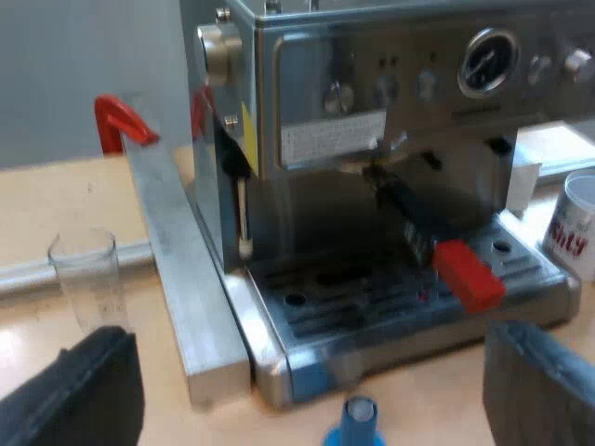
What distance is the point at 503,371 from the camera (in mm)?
111

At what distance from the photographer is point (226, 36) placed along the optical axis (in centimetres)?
34.0

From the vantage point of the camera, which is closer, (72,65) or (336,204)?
(336,204)

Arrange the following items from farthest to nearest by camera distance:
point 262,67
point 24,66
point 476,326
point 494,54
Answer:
point 24,66 > point 476,326 > point 494,54 > point 262,67

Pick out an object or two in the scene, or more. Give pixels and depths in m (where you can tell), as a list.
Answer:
- aluminium bar (178, 261): 0.551 m
- white mug (579, 228): 0.580 m
- blue tamper (359, 423): 0.393 m
- measuring glass (88, 279)
- red clamp (120, 122): 0.759 m
- espresso machine (390, 102): 0.350 m

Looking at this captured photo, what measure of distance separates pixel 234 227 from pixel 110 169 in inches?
13.46

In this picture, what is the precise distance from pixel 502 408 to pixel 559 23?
1.085 feet

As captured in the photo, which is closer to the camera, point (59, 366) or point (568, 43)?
point (59, 366)

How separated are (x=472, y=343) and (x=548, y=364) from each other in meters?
0.470

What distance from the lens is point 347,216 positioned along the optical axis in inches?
21.42

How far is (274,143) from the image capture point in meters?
0.337

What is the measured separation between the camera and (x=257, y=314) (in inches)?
19.33

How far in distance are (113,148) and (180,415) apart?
0.479 meters

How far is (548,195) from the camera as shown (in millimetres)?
749

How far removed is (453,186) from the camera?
0.576 m

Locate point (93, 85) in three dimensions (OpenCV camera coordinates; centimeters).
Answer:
(-31.2, -22.3, 83.8)

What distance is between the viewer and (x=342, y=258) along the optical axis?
0.549 m

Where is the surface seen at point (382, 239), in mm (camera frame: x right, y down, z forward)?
(79, 2, 575)
